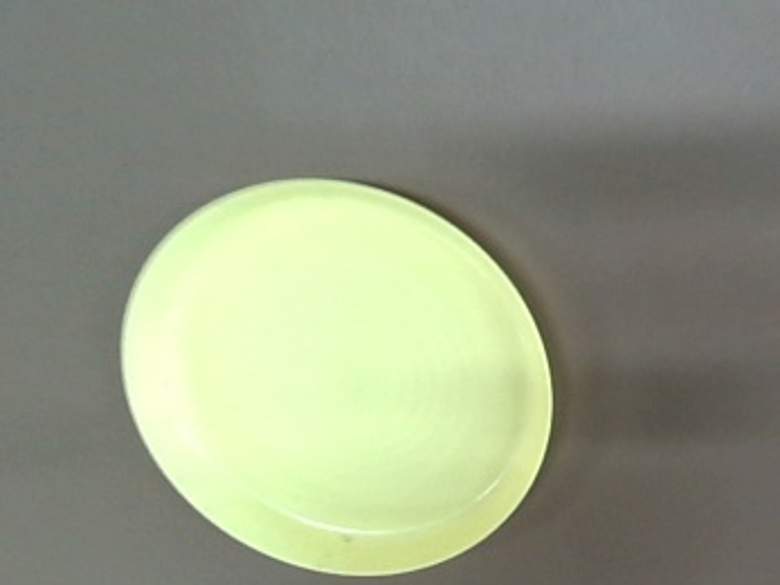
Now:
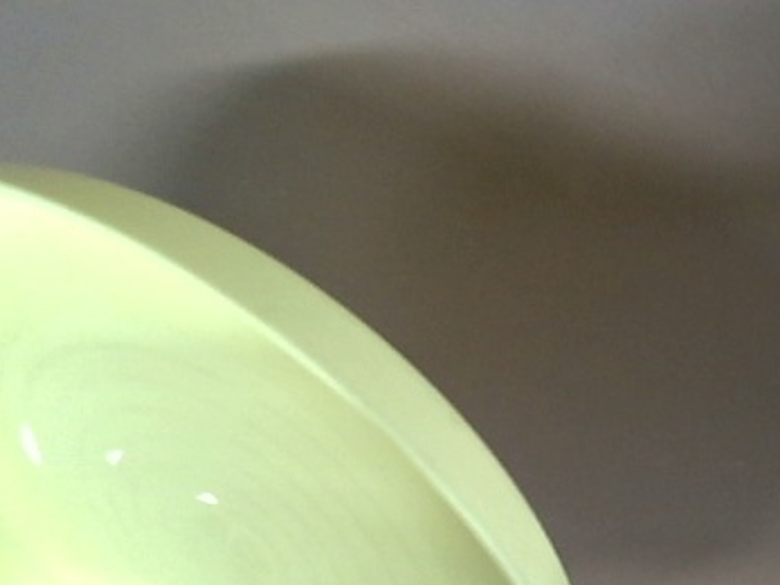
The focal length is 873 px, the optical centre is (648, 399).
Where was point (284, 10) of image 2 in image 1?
[266, 37]
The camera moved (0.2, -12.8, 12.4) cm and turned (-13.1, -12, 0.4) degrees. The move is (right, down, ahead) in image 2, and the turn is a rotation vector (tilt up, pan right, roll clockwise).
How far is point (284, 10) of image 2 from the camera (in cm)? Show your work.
Match in image 1: (266, 37)
Lens distortion: small
Corrected for the turn = (266, 37) rotated by (13.1, 12, -0.4) degrees = (432, -186)
Disparity in y = -186 - 10 = -196 px
Pixels from centre = -186 - 399 = -585 px
Depth = (focal length * move down - pixels from centre * move ahead) / disparity = (873 * (-12.8) - (-585) * 12.4) / (-196) = (-11174.4 - (-7254)) / (-196) = -3920.4 / (-196) = 20.0 cm
